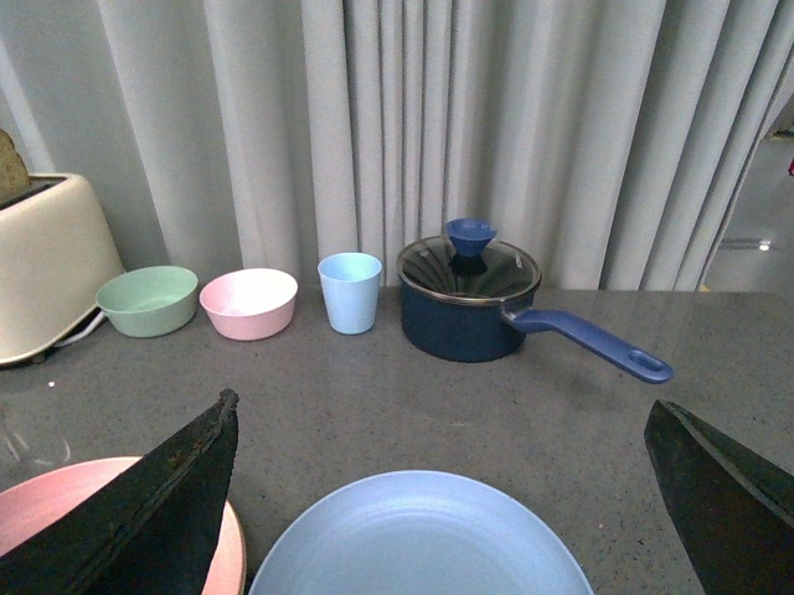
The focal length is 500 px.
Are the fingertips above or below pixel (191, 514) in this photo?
Above
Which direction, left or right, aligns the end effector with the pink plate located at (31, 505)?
Left
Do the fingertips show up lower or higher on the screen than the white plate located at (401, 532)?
Higher
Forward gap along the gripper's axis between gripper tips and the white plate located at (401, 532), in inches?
~6.3 in
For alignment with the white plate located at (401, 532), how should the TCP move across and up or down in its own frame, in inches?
Left: 0.2 in, down: 10.5 in
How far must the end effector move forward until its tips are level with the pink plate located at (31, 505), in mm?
~168 mm
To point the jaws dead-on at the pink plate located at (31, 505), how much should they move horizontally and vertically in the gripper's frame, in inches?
Left: 11.3 in, down: 9.8 in
